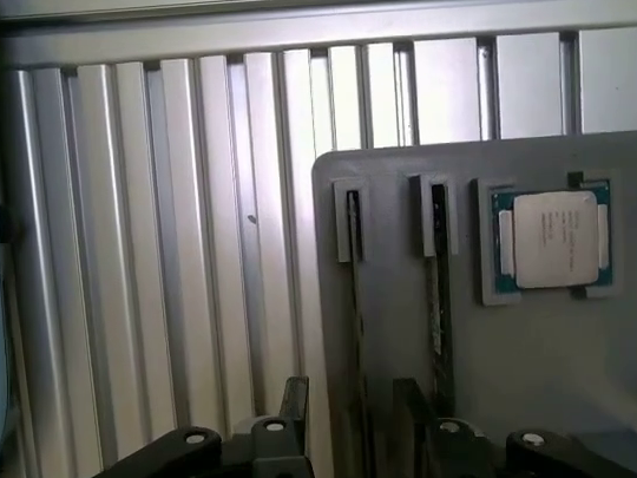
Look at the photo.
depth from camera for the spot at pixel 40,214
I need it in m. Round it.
0.23
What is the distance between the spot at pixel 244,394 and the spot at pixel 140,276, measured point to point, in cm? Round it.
8
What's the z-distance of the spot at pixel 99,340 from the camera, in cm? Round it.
23
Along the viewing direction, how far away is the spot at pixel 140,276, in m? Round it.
0.23
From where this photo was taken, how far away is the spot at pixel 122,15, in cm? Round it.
23
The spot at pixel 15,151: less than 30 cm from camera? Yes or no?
Yes
